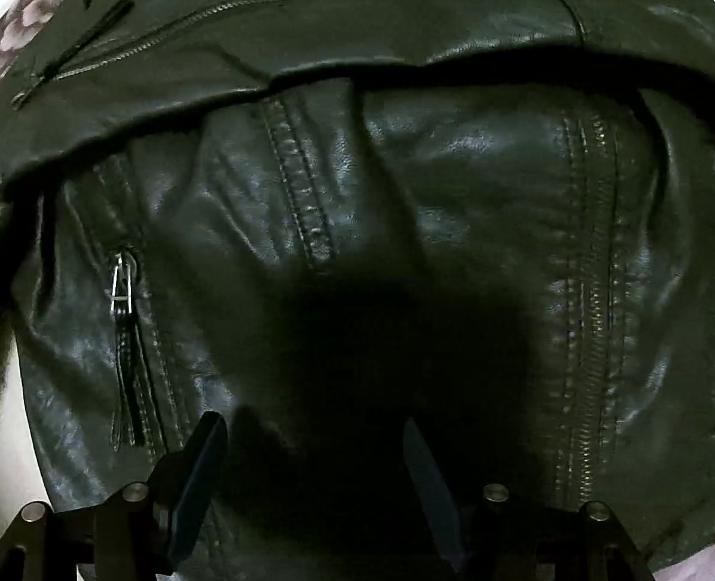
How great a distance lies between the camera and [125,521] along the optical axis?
5.4 cm

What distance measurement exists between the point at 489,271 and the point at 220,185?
0.328ft

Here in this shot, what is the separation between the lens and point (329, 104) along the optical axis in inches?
4.68

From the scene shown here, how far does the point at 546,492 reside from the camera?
4.50 inches

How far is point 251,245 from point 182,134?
6.1 centimetres

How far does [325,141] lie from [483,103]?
58 mm

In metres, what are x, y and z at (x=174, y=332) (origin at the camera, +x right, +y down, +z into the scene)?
(-0.071, 0.016, 0.132)

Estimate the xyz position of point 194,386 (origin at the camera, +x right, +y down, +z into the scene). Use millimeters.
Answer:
(-63, 37, 131)

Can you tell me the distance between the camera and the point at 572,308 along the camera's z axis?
0.115 m

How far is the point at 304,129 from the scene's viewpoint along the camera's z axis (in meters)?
0.121

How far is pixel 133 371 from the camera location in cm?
13.6

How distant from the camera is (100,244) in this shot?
0.453ft

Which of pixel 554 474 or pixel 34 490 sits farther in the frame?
pixel 34 490

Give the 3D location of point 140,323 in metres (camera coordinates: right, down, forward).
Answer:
(-0.090, 0.012, 0.135)

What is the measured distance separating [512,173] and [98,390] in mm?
196

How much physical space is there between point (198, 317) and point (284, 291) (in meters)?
0.036

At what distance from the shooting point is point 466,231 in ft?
0.396

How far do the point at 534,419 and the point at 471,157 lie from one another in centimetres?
9.2

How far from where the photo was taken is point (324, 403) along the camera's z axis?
0.124 metres
